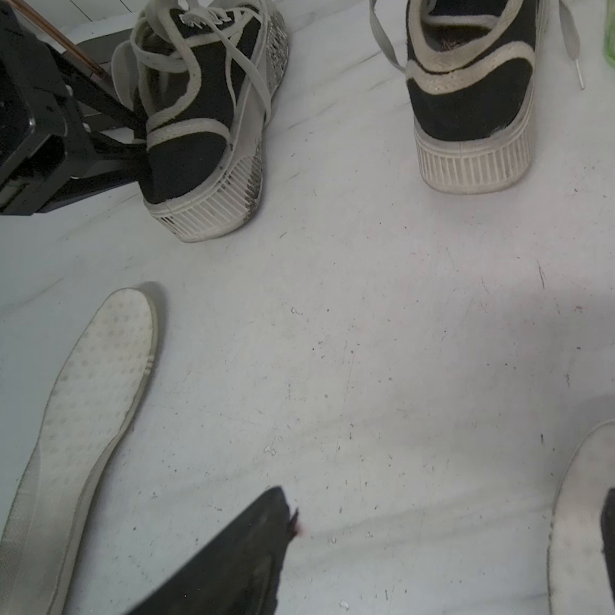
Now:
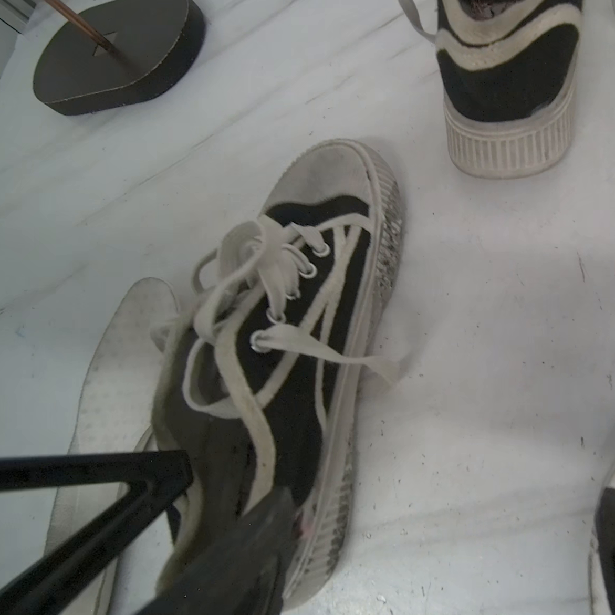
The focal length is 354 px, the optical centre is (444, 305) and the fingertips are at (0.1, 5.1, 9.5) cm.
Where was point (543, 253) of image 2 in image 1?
[507, 262]
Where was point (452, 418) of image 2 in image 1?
[419, 420]
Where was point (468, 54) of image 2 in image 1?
[431, 81]
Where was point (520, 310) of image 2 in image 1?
[484, 315]
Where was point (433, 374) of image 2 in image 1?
[401, 377]
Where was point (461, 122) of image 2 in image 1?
[428, 141]
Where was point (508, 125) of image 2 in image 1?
[469, 144]
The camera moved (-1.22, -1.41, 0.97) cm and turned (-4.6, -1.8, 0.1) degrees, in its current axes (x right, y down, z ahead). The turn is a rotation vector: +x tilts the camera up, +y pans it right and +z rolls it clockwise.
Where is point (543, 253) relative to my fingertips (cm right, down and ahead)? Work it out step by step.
In image 1: (507, 262)
Lens distortion: small
Without the rotation = (507, 262) rotated by (4.6, 1.8, -0.1) degrees = (519, 232)
Disparity in x = 519 - 543 = -24 px
Pixels from centre = 519 - 444 = 75 px
Depth = (focal length * move right - pixels from centre * move ahead) / disparity = (354 * (-1.22) - 75 * 0.97) / (-24) = (-431.88 - 72.75) / (-24) = -504.63 / (-24) = 21.0 cm
Right of the camera: about 5.9 cm
Down from the camera: about -2.9 cm
Offset = (right, down, depth) - fingertips = (5.9, -2.9, 21.0) - (0.1, 5.1, 9.5) = (5.8, -8.0, 11.5) cm
Between the fingers? no
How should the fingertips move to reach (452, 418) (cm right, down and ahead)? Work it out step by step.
In image 1: (419, 420)
Lens distortion: small
Without the rotation = (419, 420) rotated by (4.6, 1.8, -0.1) degrees = (431, 389)
Disparity in y = 389 - 418 = -29 px
Pixels from centre = 389 - 305 = 84 px
Depth = (focal length * move down - pixels from centre * move ahead) / disparity = (354 * (-1.41) - 84 * 0.97) / (-29) = (-499.14 - 81.48) / (-29) = -580.62 / (-29) = 20.0 cm
Right of the camera: about 0.4 cm
Down from the camera: about 6.0 cm
Offset = (right, down, depth) - fingertips = (0.4, 6.0, 20.0) - (0.1, 5.1, 9.5) = (0.3, 0.9, 10.5) cm
Between the fingers? no
